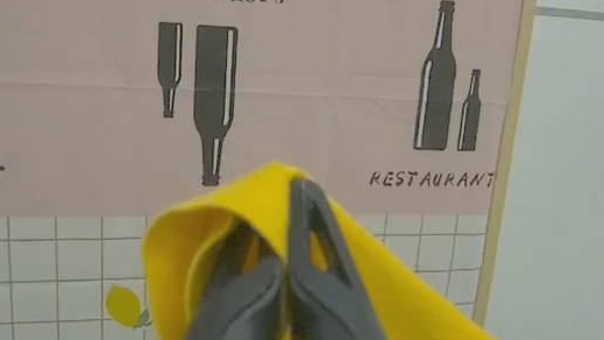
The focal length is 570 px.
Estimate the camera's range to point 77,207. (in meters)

0.605 m

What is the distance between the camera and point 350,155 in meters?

0.685 m

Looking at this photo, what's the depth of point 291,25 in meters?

0.624 m

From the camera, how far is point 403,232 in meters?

0.730 m

